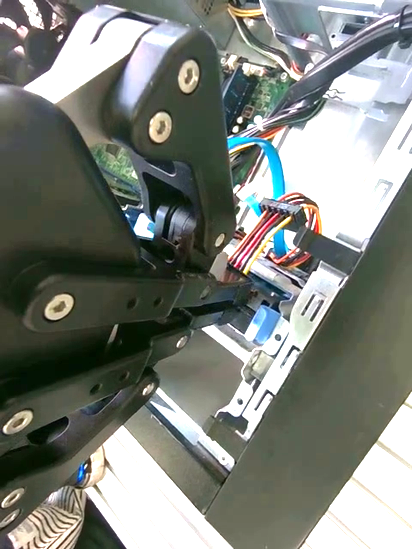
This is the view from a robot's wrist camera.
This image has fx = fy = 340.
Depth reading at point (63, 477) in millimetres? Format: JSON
{"estimate_mm": 96}
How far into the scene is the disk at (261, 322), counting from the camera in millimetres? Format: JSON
{"estimate_mm": 151}
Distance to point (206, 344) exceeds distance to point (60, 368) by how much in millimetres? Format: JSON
{"estimate_mm": 226}
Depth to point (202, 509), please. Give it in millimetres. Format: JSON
{"estimate_mm": 147}
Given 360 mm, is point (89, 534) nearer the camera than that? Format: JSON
{"estimate": false}
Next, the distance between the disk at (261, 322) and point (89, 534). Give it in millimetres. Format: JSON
{"estimate_mm": 736}
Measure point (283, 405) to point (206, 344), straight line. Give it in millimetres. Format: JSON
{"estimate_mm": 177}
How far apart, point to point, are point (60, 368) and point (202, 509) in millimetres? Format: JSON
{"estimate_mm": 110}
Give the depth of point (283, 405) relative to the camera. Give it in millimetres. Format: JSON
{"estimate_mm": 132}
